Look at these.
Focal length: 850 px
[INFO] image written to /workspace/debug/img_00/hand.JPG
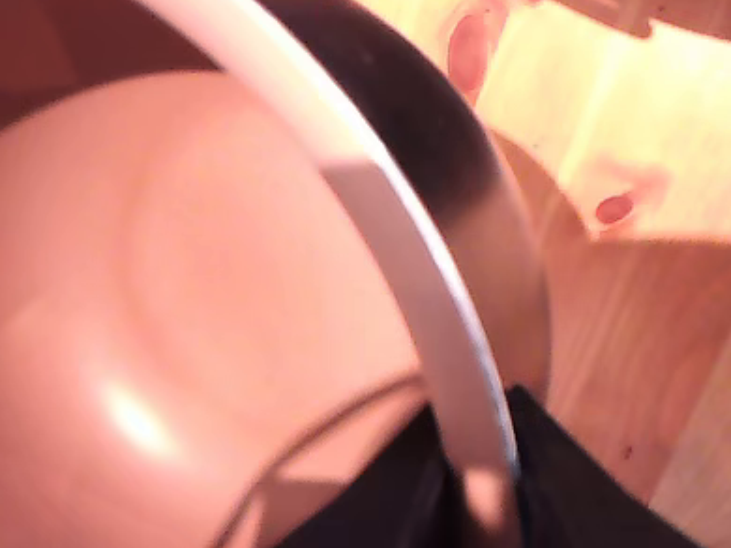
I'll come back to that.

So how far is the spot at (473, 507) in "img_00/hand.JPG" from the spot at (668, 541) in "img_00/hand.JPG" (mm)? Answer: 28 millimetres
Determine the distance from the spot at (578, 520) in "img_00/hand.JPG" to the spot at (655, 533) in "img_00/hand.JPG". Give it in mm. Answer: 8 millimetres
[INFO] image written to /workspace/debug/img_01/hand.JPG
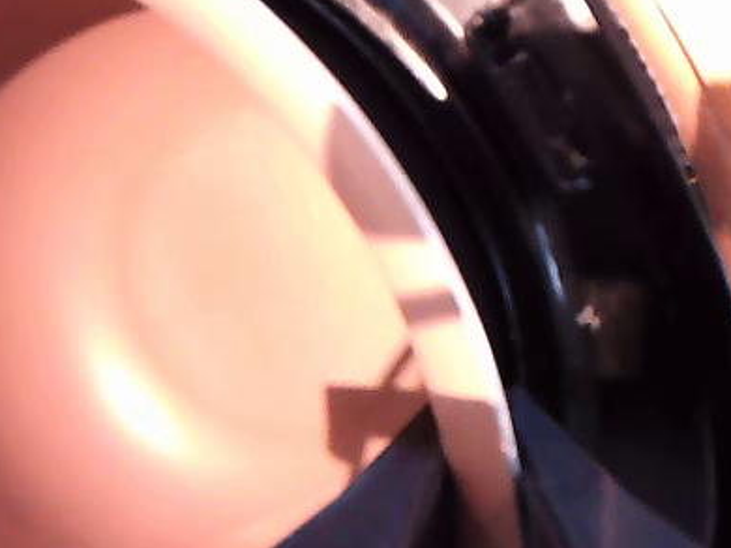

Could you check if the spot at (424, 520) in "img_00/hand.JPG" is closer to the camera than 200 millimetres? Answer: yes
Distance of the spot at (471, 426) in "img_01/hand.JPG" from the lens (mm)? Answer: 105 millimetres
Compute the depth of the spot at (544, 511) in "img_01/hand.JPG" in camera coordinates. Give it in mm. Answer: 95 millimetres
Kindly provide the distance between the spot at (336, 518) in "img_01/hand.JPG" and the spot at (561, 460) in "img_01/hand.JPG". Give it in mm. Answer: 29 millimetres
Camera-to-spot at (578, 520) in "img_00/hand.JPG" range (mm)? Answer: 89 millimetres
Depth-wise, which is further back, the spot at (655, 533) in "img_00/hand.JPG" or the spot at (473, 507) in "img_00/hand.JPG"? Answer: the spot at (473, 507) in "img_00/hand.JPG"
